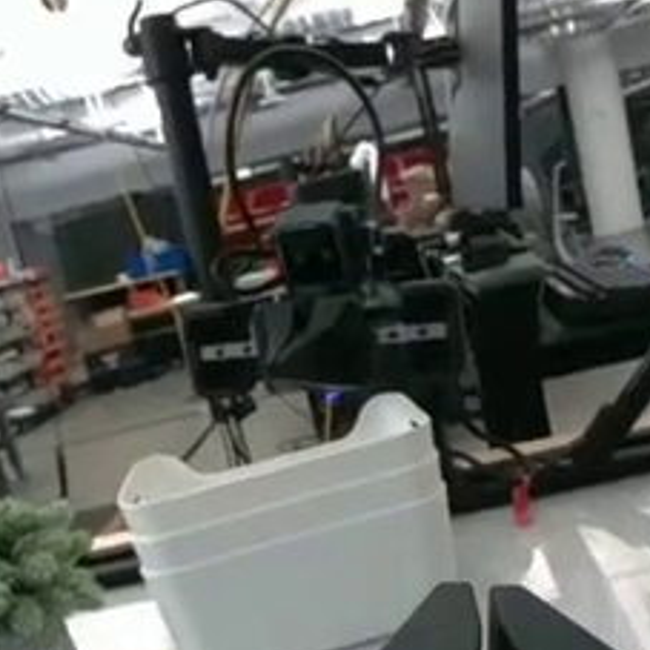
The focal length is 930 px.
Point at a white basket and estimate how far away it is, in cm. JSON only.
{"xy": [290, 548], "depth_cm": 48.9}
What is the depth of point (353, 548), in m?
0.494
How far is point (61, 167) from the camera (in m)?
4.250
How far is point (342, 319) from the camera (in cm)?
53.3
